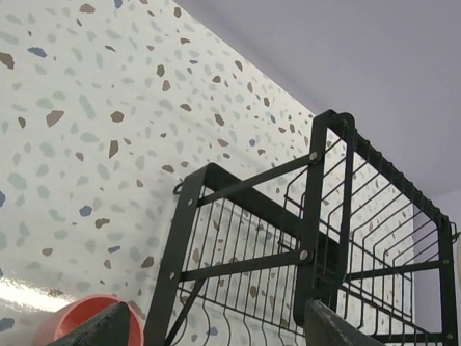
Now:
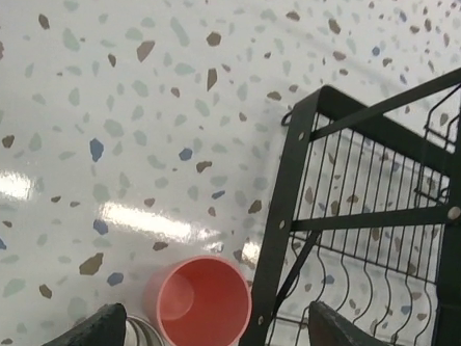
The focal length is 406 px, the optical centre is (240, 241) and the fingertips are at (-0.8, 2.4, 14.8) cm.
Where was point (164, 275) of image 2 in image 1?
[57, 319]
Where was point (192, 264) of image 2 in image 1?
[88, 303]
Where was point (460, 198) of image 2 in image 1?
[307, 245]
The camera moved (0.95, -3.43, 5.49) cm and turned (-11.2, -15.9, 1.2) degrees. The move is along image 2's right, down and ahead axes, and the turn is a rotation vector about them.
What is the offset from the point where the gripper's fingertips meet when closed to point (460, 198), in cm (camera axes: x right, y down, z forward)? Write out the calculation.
In image 1: (307, 245)
Lens distortion: small
Without the rotation = (307, 245) rotated by (11.2, 15.9, -1.2) degrees = (434, 158)
Shift in y = 158 - 198 = -40 px
Pixels from centre = 158 - 241 = -83 px
Depth = (focal length * move down - pixels from centre * move ahead) / shift = (406 * (-3.43) - (-83) * 5.49) / (-40) = (-1392.58 - (-455.67)) / (-40) = -936.91 / (-40) = 23.4 cm
Right of the camera = (x - centre x) * depth / focal length = (460 - 240) * 23.4 / 406 = 12.7 cm
Down from the camera = (y - centre y) * depth / focal length = (198 - 241) * 23.4 / 406 = -2.5 cm
Offset = (right, down, depth) - fingertips = (12.7, -2.5, 23.4) - (-0.8, 2.4, 14.8) = (13.5, -4.9, 8.6) cm
Between the fingers? no
